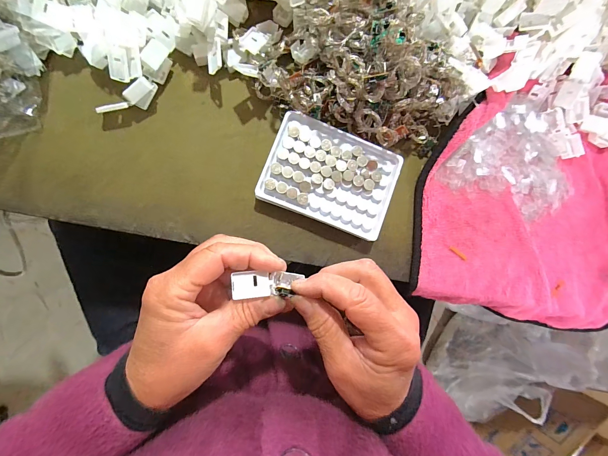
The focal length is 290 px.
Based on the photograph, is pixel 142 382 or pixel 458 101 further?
pixel 458 101

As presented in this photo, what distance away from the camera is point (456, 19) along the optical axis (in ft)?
0.997

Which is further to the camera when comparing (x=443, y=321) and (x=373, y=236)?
(x=443, y=321)

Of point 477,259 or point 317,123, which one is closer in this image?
point 317,123

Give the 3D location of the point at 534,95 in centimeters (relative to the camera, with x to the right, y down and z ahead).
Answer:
(26.4, -15.1, 32.8)

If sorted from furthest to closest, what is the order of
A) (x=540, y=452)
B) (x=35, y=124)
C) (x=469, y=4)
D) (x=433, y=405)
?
(x=540, y=452)
(x=469, y=4)
(x=35, y=124)
(x=433, y=405)

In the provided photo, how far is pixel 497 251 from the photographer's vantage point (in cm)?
32.2

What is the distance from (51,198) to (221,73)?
19.8cm

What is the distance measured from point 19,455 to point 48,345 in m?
0.991

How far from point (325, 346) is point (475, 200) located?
240 millimetres

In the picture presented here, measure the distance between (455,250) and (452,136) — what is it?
12.4cm

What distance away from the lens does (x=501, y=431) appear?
0.924m

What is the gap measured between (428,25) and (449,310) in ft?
3.285

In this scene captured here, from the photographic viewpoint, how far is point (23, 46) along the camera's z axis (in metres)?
0.249

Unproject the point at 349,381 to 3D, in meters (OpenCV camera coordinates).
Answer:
(0.031, 0.107, 0.200)

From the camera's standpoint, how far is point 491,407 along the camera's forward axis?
953 millimetres

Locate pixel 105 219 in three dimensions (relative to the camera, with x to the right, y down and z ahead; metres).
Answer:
(-0.186, -0.008, 0.268)

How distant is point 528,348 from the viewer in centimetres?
91.4

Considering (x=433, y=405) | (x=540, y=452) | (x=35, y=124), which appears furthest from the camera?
(x=540, y=452)

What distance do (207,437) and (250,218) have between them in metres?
0.182

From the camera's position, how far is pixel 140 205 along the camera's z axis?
27.6 centimetres

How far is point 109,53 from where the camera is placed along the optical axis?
25.6cm

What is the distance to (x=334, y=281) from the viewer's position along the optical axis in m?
0.198
